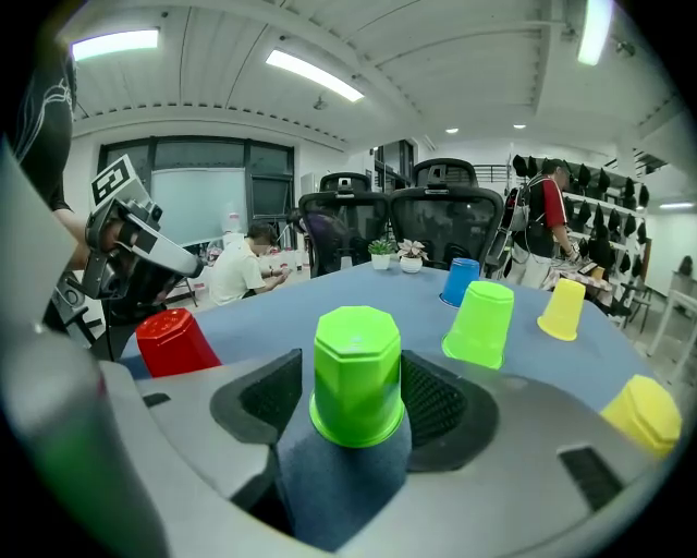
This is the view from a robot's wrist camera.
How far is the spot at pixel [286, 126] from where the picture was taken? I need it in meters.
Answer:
Approximately 2.327 m
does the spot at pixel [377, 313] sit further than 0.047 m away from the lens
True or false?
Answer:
True
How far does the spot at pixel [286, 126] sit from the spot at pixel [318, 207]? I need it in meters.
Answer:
Approximately 2.941 m
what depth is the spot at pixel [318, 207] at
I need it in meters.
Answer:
Approximately 0.877 m
